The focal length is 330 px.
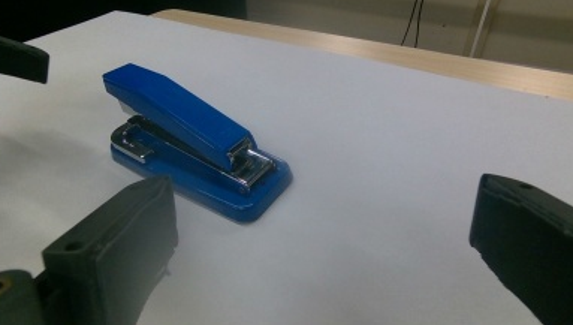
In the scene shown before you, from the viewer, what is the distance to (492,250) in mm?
85

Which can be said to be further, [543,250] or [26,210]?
[26,210]

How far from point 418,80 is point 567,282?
0.257 meters

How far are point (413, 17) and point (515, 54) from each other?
1.311 feet

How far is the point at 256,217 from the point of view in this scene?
0.184 m

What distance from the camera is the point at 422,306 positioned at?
14.1 centimetres

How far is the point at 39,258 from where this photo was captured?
0.177 metres

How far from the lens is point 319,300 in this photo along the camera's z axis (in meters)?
0.147

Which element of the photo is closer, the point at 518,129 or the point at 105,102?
the point at 518,129

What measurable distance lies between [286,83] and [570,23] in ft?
4.156

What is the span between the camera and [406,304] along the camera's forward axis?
0.466 feet

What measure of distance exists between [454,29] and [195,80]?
4.106 feet

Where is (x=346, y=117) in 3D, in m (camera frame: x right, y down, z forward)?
(0.048, -0.035, 0.257)

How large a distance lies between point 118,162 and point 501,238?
0.232m

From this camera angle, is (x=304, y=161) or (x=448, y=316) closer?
(x=448, y=316)

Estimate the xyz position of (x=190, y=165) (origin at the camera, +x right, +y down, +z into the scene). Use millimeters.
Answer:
(-59, 2, 203)

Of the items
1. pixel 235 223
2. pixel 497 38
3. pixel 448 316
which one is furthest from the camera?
pixel 497 38

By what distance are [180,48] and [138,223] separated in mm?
364

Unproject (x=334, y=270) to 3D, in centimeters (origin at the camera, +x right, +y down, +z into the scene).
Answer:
(2.4, 5.3, 15.8)

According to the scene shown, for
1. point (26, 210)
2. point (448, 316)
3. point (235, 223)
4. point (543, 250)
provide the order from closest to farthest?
point (543, 250) < point (448, 316) < point (235, 223) < point (26, 210)

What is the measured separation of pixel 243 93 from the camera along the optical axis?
0.298m

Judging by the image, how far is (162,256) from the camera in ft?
0.273

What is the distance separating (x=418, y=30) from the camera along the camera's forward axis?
4.162ft
